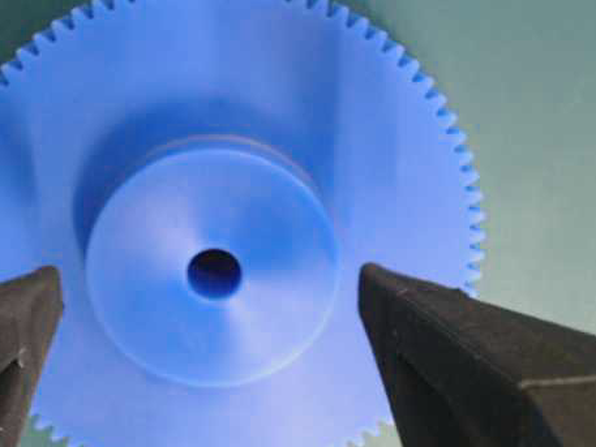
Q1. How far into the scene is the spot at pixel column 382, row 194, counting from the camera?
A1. 19.4 centimetres

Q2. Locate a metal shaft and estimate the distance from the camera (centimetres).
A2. no metal shaft in view

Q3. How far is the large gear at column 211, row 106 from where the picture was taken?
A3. 18.4 centimetres

